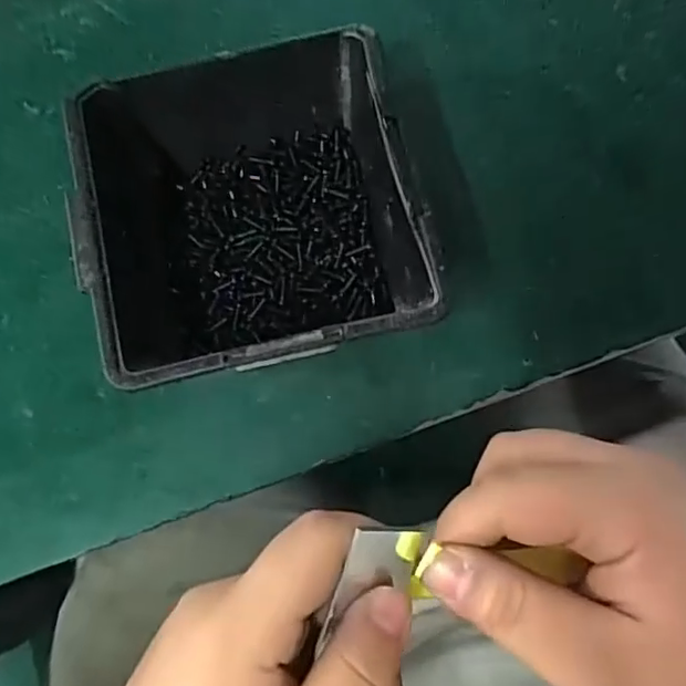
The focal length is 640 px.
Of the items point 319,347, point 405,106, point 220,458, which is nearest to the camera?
point 319,347

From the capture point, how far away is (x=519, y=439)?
8.38 inches

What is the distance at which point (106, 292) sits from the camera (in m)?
0.214

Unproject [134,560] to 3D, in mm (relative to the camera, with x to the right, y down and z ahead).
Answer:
(-139, 145, 424)

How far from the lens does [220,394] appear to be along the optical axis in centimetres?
26.6

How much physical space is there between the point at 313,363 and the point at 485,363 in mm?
73

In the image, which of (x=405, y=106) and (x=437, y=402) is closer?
(x=437, y=402)

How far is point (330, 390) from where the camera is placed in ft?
0.876

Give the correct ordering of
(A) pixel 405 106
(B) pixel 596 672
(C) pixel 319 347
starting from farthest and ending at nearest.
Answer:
1. (A) pixel 405 106
2. (C) pixel 319 347
3. (B) pixel 596 672

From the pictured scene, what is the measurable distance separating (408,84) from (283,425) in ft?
0.554

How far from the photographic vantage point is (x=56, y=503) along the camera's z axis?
10.34 inches

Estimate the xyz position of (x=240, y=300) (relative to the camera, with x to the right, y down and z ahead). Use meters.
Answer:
(-0.043, -0.018, 0.269)

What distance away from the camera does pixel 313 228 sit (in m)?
0.272

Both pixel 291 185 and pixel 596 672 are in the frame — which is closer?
pixel 596 672

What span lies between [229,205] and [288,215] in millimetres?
26

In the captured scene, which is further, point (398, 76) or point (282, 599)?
point (398, 76)

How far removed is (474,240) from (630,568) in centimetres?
15.3

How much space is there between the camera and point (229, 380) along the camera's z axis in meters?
0.266

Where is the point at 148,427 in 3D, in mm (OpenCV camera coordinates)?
(-82, 36, 268)

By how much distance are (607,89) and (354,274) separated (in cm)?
15.2

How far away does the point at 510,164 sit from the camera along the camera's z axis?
0.287m

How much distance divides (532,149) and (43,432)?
0.247 m

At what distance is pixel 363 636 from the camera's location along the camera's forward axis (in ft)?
0.595
